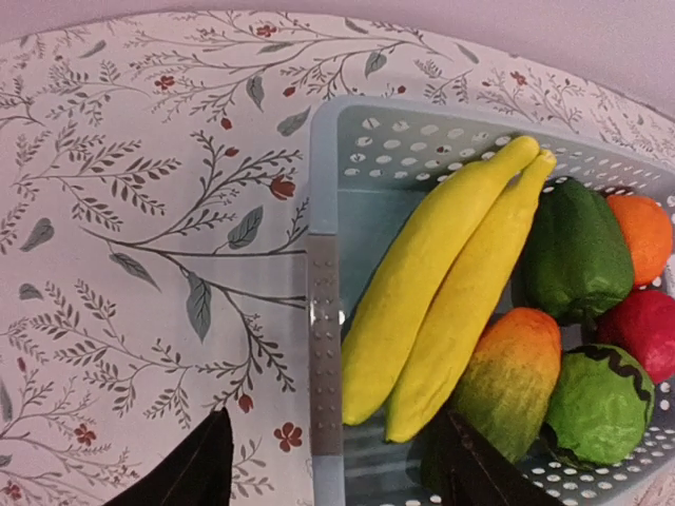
With left and right reversed by mistake, which of the pink-red fruit at pixel 643,332 or the mango would be picked as 'the one on the right'?
Answer:
The mango
If this photo were flipped upside down, would the round green ball appear below the green pepper at pixel 575,253?
Answer:
No
Would moving the gripper rightward in the image take it from the mango toward the pink-red fruit at pixel 643,332?
Answer:
Yes
Holding the round green ball still, which way must the gripper be shifted, right or left as the camera sees it, to end up at the round green ball?
Answer:
Right
If the round green ball were pushed directly toward the centre of the photo, which way would it move in the image, left or right?
Answer:
Left
